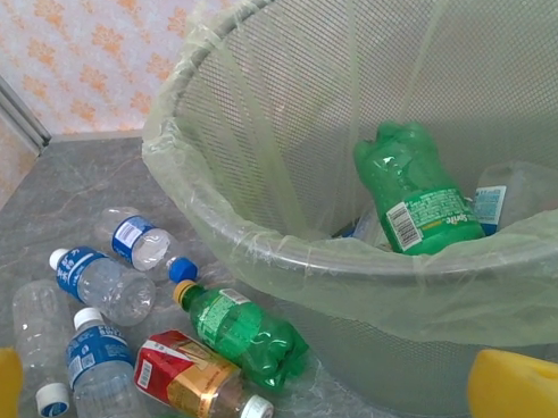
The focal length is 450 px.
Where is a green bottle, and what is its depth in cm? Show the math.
Pixel: (411, 185)
Edges: (377, 211), (446, 172)
Span in the image = sqrt((446 - 377)^2 + (211 - 172)^2) = 79 px
Actual span ≈ 5.6 cm
Depth = focal length * actual span / span in the image = 450 * 5.6 / 79 = 31.9 cm
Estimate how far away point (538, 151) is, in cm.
33.0
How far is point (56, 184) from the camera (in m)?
0.765
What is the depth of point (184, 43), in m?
0.295
